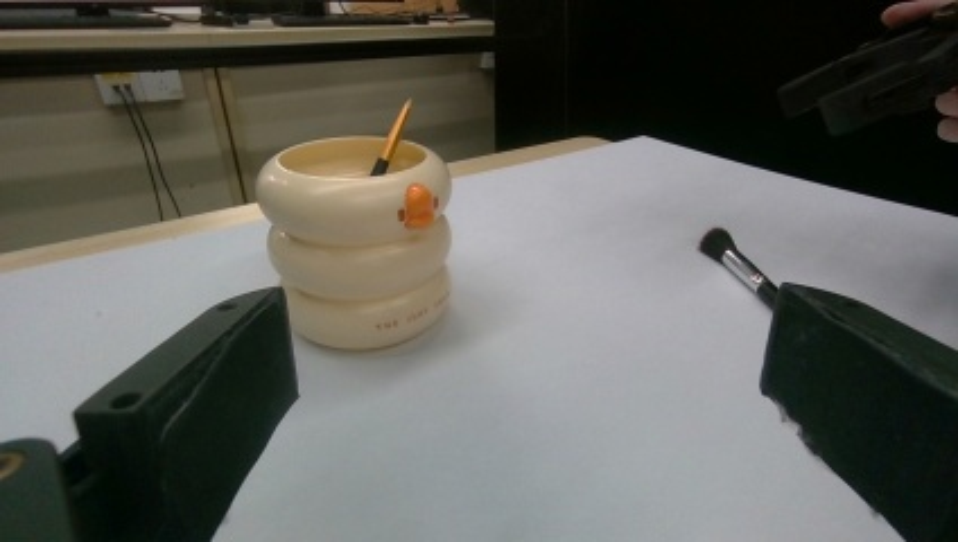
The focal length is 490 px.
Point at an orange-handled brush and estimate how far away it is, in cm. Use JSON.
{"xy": [392, 136], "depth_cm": 29.0}
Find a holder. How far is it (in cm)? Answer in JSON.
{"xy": [353, 240], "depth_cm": 23.7}
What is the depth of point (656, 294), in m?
0.336
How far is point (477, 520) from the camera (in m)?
0.189
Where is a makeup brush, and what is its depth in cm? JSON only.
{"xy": [735, 265], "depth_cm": 35.8}
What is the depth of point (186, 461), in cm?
6.1
